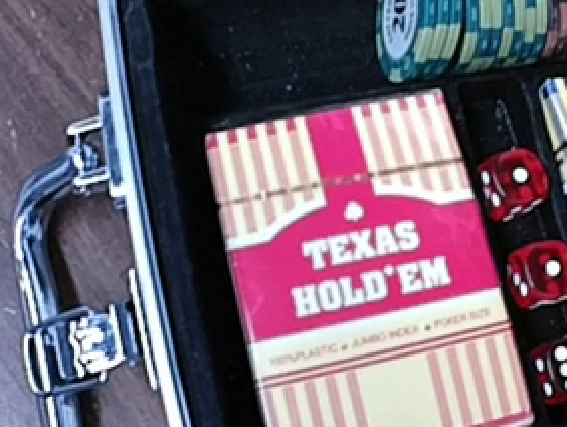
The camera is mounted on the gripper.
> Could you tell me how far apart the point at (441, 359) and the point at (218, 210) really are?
6.6 centimetres
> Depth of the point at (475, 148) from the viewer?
19.4 centimetres
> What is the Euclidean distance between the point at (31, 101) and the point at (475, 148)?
13.7 centimetres
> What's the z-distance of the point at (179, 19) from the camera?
19.3 centimetres
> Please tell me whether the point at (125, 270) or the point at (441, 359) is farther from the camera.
the point at (125, 270)
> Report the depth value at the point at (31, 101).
20.6 centimetres
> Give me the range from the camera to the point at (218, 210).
17.1 centimetres
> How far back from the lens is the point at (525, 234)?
18.5 centimetres
